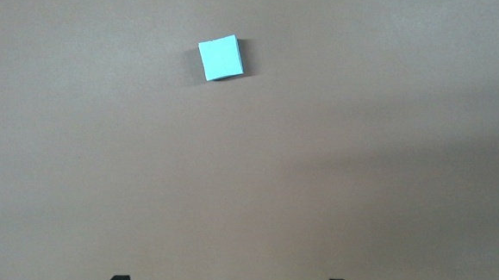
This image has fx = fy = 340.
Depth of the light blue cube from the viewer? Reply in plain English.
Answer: From where the picture was taken, the light blue cube is about 0.529m away.
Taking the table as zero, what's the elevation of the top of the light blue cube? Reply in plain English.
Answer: The top of the light blue cube is 0.059m above the table.
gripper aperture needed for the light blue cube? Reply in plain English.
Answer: The light blue cube is roughly 0.059m across.
